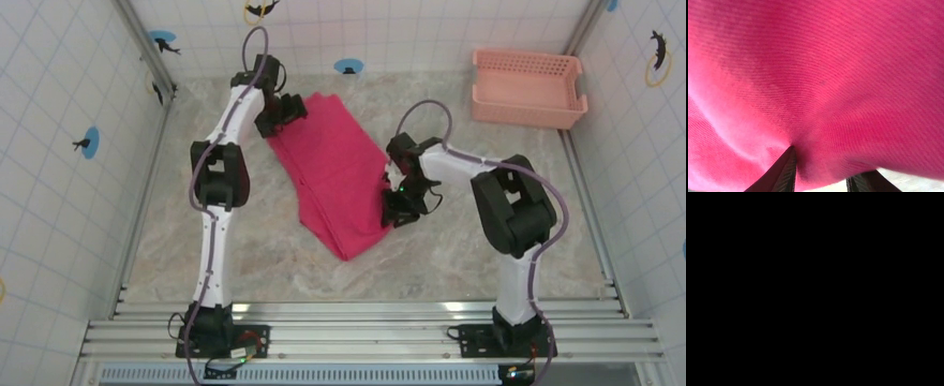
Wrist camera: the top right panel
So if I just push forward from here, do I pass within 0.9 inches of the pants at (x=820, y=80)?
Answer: no
